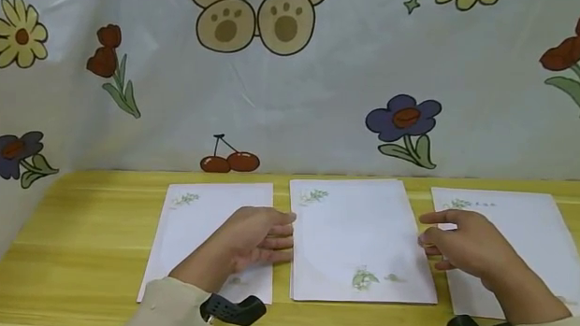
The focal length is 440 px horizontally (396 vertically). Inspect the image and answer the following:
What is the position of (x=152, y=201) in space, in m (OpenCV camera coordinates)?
(-0.216, 0.067, 0.672)

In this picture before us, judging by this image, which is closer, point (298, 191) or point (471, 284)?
point (471, 284)

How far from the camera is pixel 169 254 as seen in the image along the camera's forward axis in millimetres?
576

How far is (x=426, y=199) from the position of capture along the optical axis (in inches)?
26.40

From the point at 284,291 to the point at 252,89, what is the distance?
0.310 meters

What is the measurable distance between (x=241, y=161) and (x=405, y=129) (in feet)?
0.830

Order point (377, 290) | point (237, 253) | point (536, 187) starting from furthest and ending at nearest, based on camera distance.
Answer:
point (536, 187), point (377, 290), point (237, 253)

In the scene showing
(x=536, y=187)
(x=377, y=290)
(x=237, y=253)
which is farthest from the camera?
(x=536, y=187)

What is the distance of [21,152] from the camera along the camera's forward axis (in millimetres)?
601

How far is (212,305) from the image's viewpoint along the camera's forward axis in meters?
0.428

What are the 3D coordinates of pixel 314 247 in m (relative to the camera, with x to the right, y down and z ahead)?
(0.033, 0.127, 0.587)

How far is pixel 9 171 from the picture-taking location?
0.592 meters

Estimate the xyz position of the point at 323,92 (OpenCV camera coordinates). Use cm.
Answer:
(4.5, -10.5, 62.4)

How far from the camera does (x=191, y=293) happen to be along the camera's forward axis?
1.365 feet

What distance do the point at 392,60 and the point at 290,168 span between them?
0.238 m

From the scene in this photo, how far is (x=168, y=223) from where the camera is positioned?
24.71 inches

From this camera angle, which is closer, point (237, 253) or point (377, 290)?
point (237, 253)

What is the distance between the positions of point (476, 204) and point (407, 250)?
159 mm

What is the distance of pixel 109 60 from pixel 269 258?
387mm

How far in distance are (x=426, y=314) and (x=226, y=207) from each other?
322mm

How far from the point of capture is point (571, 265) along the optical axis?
22.33 inches

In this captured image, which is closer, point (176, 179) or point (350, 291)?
point (350, 291)

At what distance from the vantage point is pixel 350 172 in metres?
0.720
